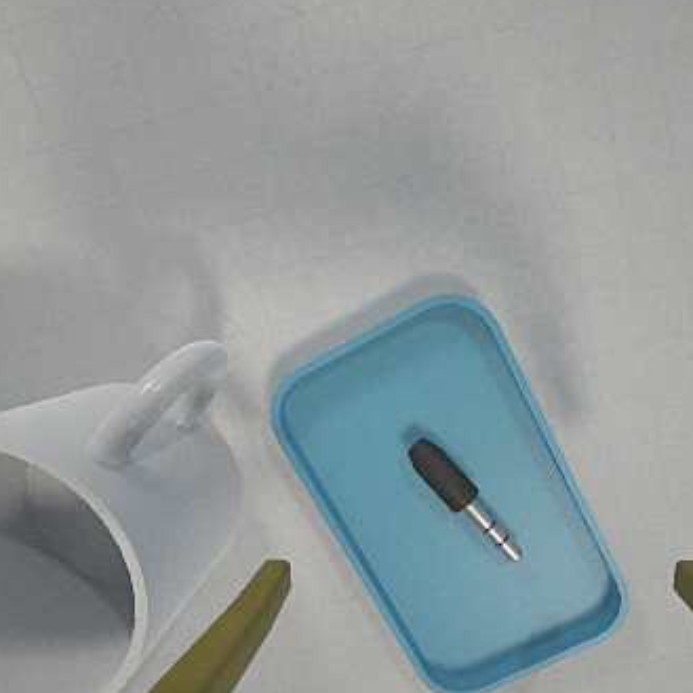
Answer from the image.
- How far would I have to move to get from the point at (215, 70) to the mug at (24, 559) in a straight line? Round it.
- Around 18 cm.
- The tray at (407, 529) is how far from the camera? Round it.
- Around 21 cm.
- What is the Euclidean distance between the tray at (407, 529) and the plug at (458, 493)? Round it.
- Around 3 cm.
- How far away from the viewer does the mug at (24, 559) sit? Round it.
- Around 22 cm.
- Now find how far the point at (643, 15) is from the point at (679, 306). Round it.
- Around 9 cm.
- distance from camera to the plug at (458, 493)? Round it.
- Around 19 cm.
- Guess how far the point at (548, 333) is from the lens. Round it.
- Around 20 cm.
